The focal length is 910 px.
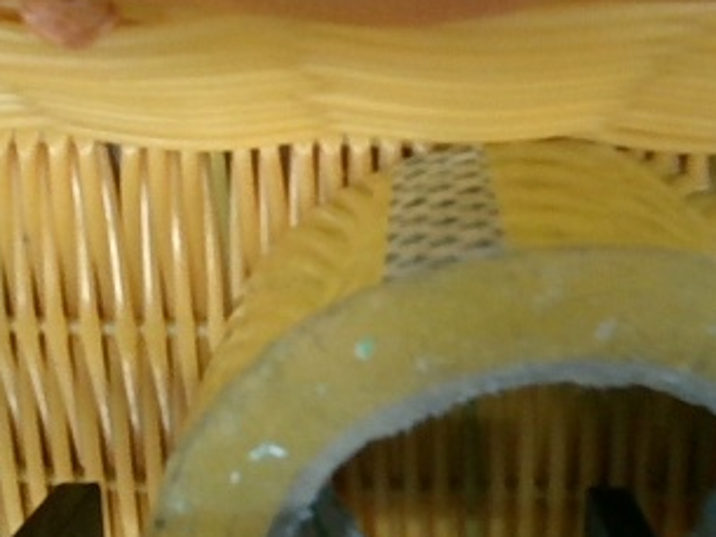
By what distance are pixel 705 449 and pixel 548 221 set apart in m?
0.08

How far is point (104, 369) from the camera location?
6.60 inches

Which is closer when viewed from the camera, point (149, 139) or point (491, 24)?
point (491, 24)

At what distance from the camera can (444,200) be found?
0.416 ft

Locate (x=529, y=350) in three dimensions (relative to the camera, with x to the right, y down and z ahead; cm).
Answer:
(2.0, 1.0, 10.7)

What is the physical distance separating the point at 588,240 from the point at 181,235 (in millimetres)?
78

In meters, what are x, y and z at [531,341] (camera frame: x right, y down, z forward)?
(0.020, 0.008, 0.107)

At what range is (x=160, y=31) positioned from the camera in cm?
9.9

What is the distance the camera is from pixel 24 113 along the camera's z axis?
138 millimetres

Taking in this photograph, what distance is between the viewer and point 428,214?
0.12m

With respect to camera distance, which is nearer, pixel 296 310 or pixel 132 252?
pixel 296 310

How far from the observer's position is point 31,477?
0.579ft

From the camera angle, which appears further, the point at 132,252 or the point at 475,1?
the point at 132,252

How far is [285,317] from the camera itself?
11.6 centimetres

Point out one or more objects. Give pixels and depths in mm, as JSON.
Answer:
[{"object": "translucent yellowish tape roll", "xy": [578, 406], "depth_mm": 169}]

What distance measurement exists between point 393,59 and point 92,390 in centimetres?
9.4

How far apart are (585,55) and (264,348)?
0.05 m

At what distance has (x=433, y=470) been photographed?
17.5 centimetres
